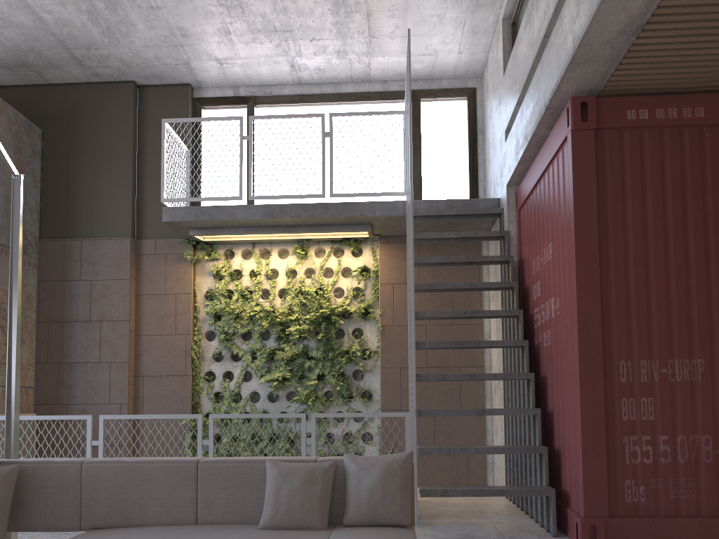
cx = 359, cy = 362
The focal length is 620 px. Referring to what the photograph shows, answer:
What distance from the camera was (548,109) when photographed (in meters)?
4.57

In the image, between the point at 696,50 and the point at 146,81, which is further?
the point at 146,81

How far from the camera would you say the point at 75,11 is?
6.31m

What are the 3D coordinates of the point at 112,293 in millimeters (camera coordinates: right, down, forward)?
(-2992, -840, 7465)

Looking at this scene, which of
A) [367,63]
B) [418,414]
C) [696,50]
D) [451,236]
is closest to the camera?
[696,50]

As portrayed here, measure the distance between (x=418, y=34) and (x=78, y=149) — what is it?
4.33 metres

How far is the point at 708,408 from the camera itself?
4.12 metres

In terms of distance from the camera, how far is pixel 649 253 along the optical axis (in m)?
4.22

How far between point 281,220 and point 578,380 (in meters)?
3.85

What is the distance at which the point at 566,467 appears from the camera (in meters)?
4.55

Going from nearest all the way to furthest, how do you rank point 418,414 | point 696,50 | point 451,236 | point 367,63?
1. point 696,50
2. point 418,414
3. point 451,236
4. point 367,63

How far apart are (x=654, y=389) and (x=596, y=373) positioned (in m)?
0.40

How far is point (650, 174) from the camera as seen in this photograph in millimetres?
4245

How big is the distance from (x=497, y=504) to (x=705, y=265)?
2851 mm

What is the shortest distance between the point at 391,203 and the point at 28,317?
4.50m

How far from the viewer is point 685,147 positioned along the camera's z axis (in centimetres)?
425

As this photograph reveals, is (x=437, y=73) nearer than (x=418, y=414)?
No

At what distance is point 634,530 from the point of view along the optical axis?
4074 millimetres

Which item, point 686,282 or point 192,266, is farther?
point 192,266

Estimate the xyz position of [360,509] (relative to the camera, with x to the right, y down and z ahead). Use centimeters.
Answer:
(1, 72, 300)

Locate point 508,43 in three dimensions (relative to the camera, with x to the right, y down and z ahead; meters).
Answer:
(1.51, -3.25, 6.28)

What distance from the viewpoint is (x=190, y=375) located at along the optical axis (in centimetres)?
748

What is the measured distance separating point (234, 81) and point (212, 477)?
6151 millimetres
